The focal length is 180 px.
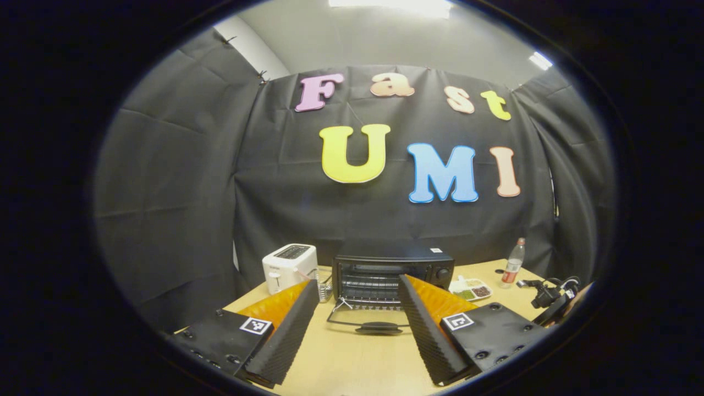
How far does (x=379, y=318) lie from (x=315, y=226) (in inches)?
21.83

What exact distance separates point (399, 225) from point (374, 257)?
0.339 meters

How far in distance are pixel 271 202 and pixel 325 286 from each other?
0.570 m

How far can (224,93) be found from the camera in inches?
26.78

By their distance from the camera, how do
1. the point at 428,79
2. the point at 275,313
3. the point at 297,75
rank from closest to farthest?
the point at 275,313, the point at 428,79, the point at 297,75

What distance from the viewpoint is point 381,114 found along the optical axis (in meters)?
0.837

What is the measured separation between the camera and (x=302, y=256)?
0.548 metres

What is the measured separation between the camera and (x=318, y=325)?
0.377 meters

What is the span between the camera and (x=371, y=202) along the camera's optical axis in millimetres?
791

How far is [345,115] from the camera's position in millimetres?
870

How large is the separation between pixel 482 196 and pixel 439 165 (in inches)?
11.46

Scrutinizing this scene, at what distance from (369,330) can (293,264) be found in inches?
12.29

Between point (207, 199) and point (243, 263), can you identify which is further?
point (243, 263)

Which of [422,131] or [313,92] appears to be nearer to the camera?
[422,131]

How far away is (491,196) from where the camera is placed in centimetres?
69.5

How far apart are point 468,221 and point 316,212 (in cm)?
74.7

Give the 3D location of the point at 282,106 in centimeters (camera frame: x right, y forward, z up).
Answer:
(-46.0, 94.0, 70.8)

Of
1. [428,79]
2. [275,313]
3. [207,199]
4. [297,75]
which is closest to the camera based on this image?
[275,313]

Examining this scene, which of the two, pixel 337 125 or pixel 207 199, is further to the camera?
pixel 337 125

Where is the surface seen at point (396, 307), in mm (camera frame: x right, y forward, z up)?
(141, 453, -387)

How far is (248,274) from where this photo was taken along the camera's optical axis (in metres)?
0.911

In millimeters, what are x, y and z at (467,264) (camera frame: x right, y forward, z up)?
(596, 710, -371)

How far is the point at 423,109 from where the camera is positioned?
795 millimetres
